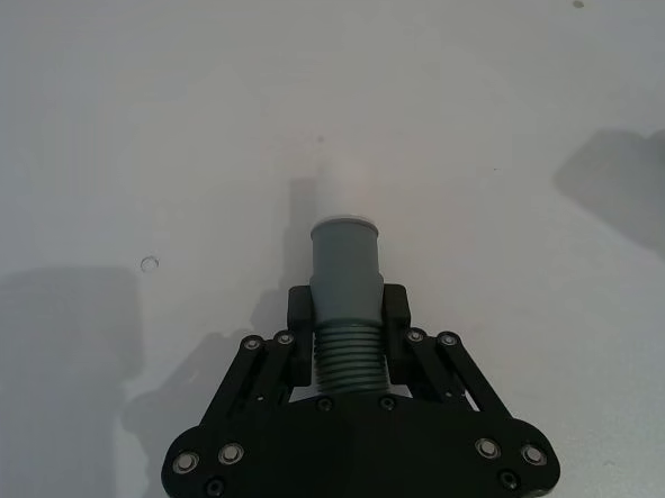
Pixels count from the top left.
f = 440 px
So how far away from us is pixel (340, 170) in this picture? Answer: It's roughly 20.4 cm from the lens.
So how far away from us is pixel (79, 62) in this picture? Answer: It's roughly 21.7 cm from the lens.
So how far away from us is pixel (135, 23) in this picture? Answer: It's roughly 23.0 cm from the lens.
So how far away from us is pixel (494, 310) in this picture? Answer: It's roughly 18.5 cm from the lens.
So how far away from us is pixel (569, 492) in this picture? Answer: It's roughly 15.9 cm from the lens.
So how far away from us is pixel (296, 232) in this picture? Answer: It's roughly 19.2 cm from the lens.
